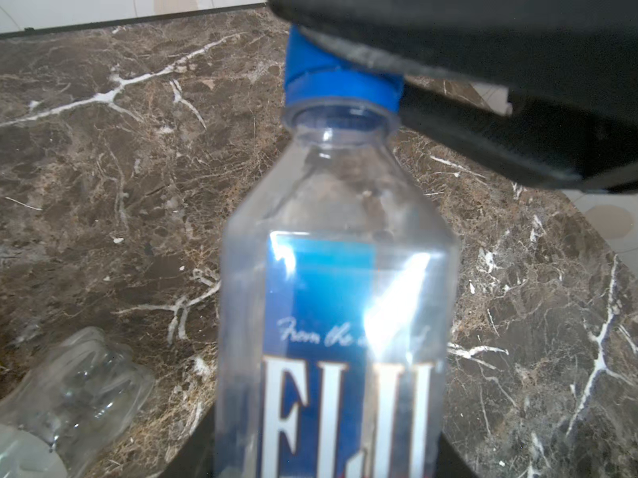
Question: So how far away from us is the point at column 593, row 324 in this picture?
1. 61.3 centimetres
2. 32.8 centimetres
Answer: 2. 32.8 centimetres

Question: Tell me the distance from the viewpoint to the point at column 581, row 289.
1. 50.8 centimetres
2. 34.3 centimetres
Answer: 2. 34.3 centimetres

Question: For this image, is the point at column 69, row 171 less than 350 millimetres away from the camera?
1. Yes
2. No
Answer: 1. Yes

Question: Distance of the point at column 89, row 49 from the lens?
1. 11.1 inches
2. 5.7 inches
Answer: 1. 11.1 inches

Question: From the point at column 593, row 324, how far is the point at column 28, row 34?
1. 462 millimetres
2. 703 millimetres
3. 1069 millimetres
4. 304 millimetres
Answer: 2. 703 millimetres

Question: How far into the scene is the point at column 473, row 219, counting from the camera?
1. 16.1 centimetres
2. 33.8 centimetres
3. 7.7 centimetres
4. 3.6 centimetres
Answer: 2. 33.8 centimetres

